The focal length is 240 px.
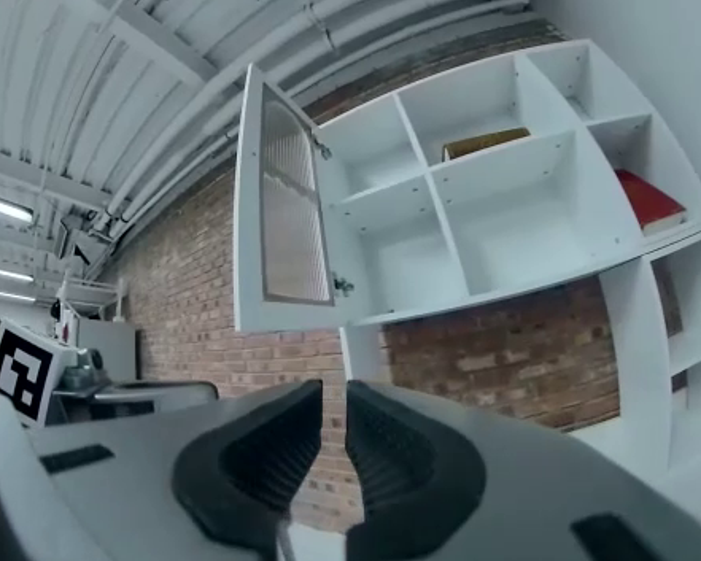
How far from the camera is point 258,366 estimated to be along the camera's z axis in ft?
3.422

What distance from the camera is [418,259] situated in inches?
29.16

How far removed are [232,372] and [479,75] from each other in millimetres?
1574

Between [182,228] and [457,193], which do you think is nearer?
[457,193]

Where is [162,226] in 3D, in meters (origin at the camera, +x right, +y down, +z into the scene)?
(-1.639, -0.462, 1.739)

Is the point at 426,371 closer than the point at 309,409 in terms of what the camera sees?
No

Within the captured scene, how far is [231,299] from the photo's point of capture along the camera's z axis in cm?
118.4

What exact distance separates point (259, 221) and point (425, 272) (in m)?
0.523

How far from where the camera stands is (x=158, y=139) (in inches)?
43.90

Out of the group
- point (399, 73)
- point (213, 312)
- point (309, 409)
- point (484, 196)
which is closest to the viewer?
point (309, 409)

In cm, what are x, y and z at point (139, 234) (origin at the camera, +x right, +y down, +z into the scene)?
(-223.3, -47.0, 200.3)

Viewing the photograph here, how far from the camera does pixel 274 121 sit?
491mm

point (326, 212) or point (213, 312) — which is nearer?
point (326, 212)

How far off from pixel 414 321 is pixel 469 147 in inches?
21.46

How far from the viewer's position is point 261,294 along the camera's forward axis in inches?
13.78

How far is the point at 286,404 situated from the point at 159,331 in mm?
2008

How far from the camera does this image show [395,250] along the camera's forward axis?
30.61 inches

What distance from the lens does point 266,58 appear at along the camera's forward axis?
92.1cm

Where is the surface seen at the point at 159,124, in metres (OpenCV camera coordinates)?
(-1.467, -1.197, 1.333)

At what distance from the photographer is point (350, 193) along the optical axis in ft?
2.721

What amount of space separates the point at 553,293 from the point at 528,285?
0.344 meters

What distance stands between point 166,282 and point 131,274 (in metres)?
0.957

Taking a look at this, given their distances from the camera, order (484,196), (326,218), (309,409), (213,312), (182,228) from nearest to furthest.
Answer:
(309,409) < (326,218) < (484,196) < (213,312) < (182,228)
